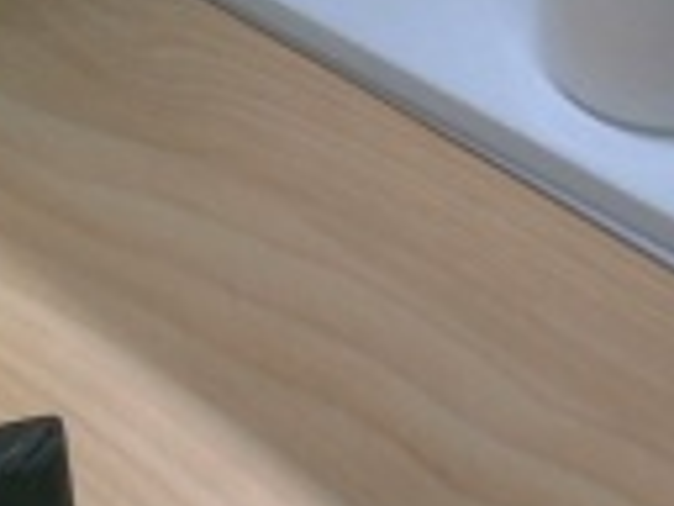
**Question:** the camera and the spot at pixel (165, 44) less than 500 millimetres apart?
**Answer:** yep

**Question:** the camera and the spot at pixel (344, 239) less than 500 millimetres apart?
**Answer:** yep

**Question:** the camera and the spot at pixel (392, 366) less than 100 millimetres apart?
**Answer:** nope

